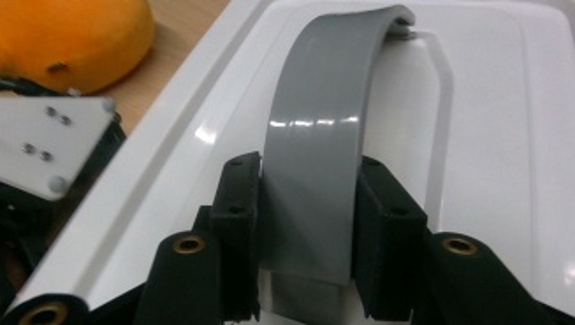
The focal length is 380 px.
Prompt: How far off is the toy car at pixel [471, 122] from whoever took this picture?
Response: The camera can't see the toy car from here.

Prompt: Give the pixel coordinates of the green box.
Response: There isn't a green box in this view.

